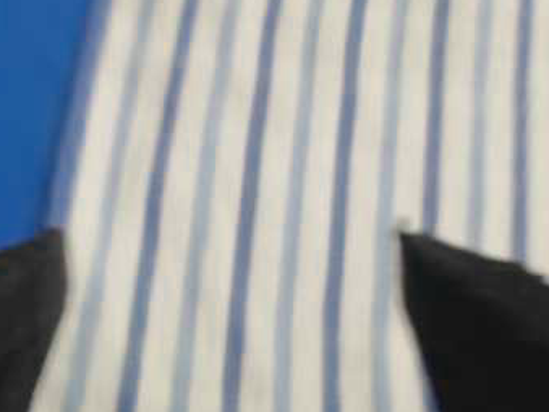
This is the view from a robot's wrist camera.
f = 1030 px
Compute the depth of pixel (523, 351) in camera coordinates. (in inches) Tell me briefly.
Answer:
4.4 inches, roughly.
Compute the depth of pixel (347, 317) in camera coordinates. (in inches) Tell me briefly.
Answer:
11.0 inches, roughly.
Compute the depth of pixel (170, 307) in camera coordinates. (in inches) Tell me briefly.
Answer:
10.8 inches, roughly.
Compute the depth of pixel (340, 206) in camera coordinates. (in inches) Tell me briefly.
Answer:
11.6 inches, roughly.
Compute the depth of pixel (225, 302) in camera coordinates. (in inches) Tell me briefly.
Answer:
10.9 inches, roughly.
